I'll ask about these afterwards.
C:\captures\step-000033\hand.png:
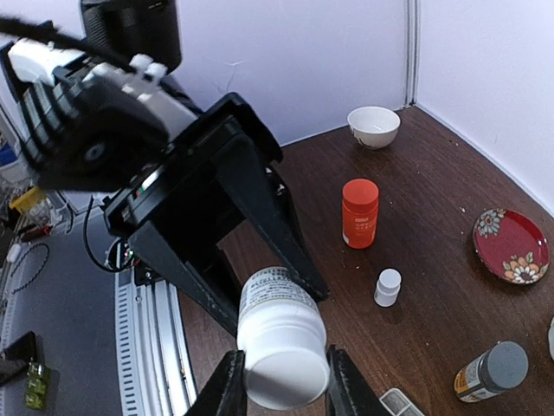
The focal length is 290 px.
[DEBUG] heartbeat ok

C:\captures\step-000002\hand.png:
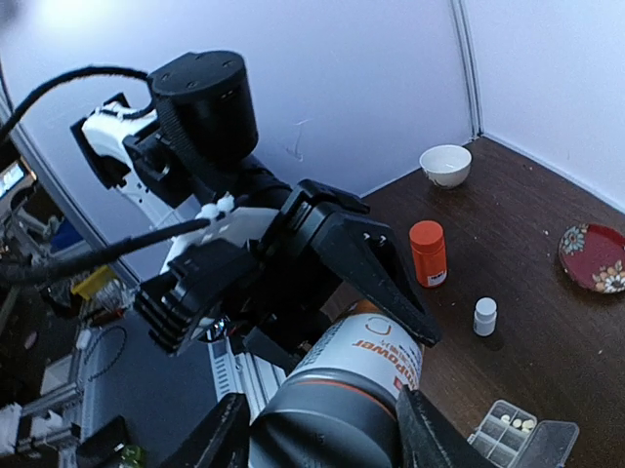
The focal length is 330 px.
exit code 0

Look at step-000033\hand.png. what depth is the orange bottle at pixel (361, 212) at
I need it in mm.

399 mm

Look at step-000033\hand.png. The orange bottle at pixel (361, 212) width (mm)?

52 mm

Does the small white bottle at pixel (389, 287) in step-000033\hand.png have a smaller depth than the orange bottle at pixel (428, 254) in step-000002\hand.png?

yes

